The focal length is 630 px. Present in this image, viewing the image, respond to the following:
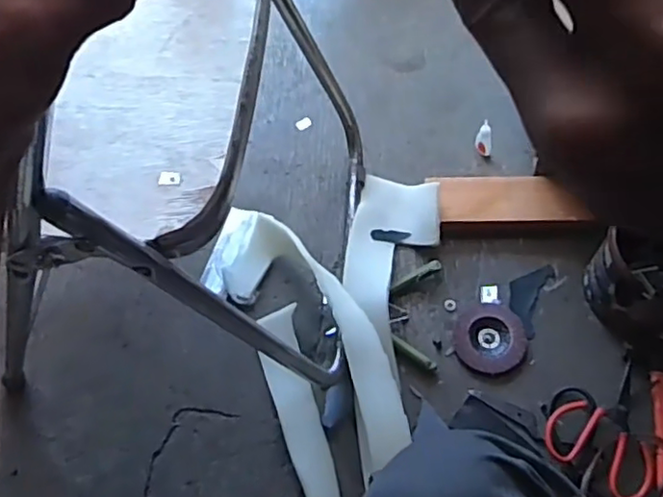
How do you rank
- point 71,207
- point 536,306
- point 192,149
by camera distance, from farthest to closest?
point 536,306
point 192,149
point 71,207

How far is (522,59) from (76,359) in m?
0.85

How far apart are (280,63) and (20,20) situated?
91.7 cm

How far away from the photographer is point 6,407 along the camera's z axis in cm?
85.2

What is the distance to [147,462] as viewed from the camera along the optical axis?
0.82 m

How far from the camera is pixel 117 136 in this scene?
531mm

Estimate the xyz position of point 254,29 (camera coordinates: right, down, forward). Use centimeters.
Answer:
(-7.1, -20.1, 57.7)

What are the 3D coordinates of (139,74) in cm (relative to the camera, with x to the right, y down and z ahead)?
(-17.2, -15.6, 56.4)

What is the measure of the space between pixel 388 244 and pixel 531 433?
31.4cm

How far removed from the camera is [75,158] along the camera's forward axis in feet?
1.73

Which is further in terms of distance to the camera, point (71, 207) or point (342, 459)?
point (342, 459)

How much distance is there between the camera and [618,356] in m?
0.82

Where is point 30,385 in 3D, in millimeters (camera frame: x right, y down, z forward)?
(-417, 189, 874)

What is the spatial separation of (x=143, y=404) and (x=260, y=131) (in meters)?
0.47

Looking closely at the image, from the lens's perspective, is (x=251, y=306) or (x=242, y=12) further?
(x=251, y=306)

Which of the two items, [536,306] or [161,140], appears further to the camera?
[536,306]

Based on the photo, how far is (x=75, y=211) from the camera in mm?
402

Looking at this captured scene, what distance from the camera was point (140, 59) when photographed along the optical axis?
0.57 m

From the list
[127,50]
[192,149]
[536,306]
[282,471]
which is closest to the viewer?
[192,149]

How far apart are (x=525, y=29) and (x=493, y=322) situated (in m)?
0.74

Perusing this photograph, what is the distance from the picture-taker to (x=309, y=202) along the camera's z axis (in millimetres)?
974

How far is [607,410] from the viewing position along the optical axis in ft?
2.58

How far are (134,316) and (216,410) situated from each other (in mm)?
179
